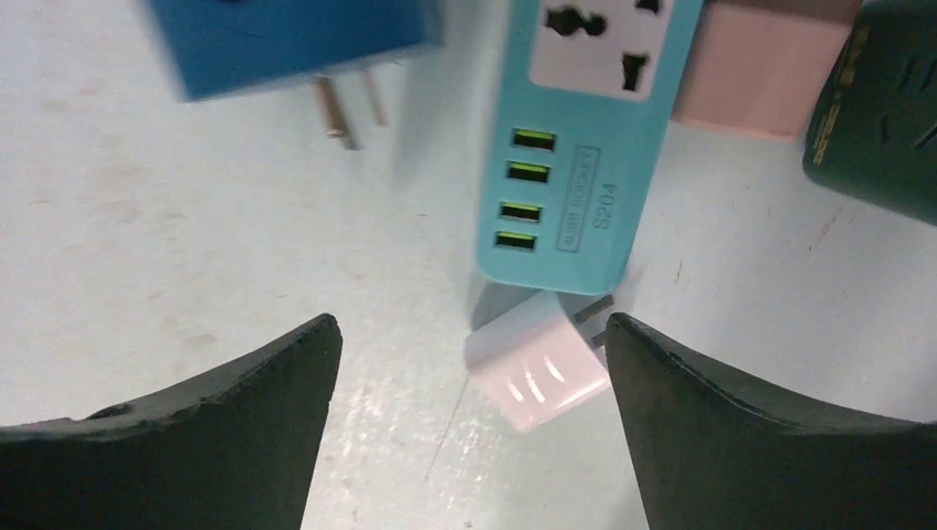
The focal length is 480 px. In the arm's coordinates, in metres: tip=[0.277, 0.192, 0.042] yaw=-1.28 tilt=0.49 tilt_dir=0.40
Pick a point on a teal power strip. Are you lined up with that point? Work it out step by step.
Teal power strip: pixel (597, 52)
Spot straight below the gripper: (477, 271)
Offset right in the image: about 0.035 m
Offset up in the image: about 0.078 m
Image right, in the arm's axes = (cos(yaw), sin(yaw)) = (cos(-1.28), sin(-1.28)) = (0.287, -0.958)
Image up, in the arm's axes = (-sin(yaw), cos(yaw)) = (0.958, 0.287)
Move = offset right * image right + offset up * image up = 0.035 * (0.287, -0.958) + 0.078 * (0.958, 0.287) = (0.085, -0.011) m
Goal = tip + move = (0.277, 0.192) + (0.085, -0.011) = (0.362, 0.181) m
Distance to move = sqrt(0.085^2 + (-0.011)^2) = 0.086 m
Lined up (within 0.02 m)? 0.086 >= 0.02, so no
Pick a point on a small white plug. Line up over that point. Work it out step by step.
Small white plug: pixel (535, 367)
Spot straight below the gripper: (477, 271)
Offset right in the image: about 0.022 m
Offset up in the image: about -0.025 m
Image right, in the arm's axes = (cos(yaw), sin(yaw)) = (cos(-1.28), sin(-1.28)) = (0.287, -0.958)
Image up, in the arm's axes = (-sin(yaw), cos(yaw)) = (0.958, 0.287)
Move = offset right * image right + offset up * image up = 0.022 * (0.287, -0.958) + (-0.025) * (0.958, 0.287) = (-0.018, -0.028) m
Goal = tip + move = (0.277, 0.192) + (-0.018, -0.028) = (0.259, 0.164) m
Distance to move = sqrt((-0.018)^2 + (-0.028)^2) = 0.033 m
Lined up to begin with (within 0.02 m)? 0.033 >= 0.02, so no
